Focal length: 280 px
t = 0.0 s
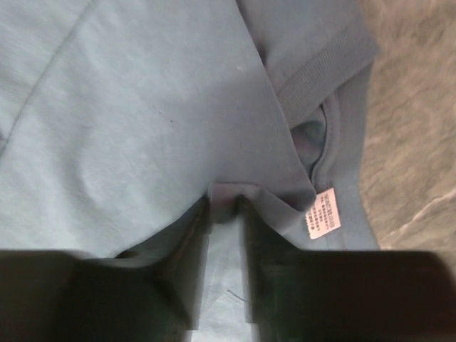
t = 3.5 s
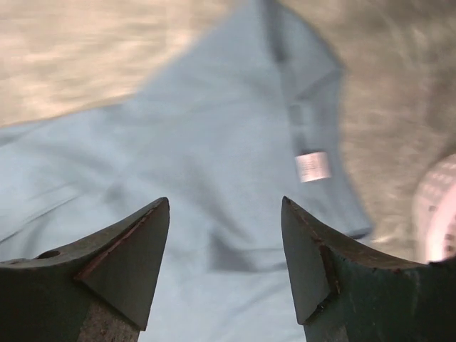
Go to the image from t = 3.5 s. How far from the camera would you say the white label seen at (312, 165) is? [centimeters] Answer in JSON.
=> {"estimate_cm": 27.1}
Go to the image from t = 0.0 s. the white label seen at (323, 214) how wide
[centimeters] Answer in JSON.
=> {"estimate_cm": 2.0}
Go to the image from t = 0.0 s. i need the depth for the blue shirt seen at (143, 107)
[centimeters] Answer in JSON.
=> {"estimate_cm": 12.7}
